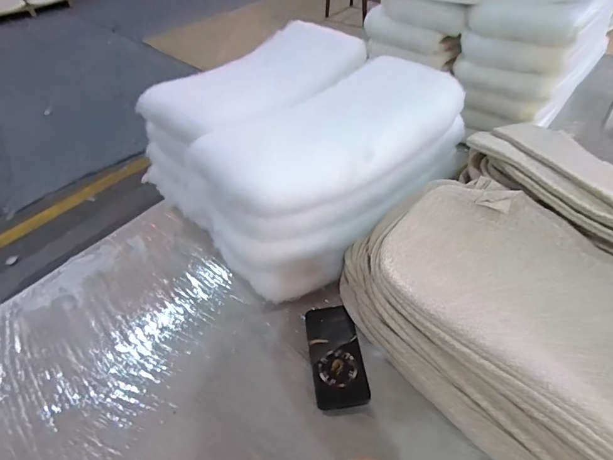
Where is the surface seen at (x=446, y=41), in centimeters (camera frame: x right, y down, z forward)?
(31.3, -42.0, 86.5)

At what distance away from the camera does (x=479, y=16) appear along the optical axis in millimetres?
779

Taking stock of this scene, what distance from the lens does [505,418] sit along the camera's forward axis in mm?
431

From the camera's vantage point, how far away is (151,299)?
733mm

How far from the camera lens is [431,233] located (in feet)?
1.791

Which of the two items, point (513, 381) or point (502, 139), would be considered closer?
point (513, 381)

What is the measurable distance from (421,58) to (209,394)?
83.3cm

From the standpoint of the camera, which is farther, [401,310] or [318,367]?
[318,367]

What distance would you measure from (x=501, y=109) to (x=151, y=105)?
0.718 m

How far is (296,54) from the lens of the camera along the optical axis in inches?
33.34

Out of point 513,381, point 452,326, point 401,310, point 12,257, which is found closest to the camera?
point 513,381

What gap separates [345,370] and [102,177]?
2183 mm

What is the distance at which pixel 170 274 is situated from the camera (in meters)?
0.774

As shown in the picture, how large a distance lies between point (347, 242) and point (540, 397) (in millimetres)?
345

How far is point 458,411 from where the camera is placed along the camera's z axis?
1.628ft

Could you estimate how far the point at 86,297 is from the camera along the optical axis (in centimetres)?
74.0

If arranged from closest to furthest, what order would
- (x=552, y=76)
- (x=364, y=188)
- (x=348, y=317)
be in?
(x=364, y=188), (x=348, y=317), (x=552, y=76)

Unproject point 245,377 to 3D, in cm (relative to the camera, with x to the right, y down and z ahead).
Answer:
(-9.5, 23.2, 61.2)

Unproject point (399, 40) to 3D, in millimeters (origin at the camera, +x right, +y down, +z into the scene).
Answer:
(217, -440, 904)

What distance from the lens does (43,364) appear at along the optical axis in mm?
645

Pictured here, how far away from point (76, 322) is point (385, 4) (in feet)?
3.033

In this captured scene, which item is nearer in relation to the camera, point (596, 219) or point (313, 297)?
point (596, 219)

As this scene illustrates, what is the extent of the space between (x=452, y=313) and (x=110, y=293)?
2.034ft
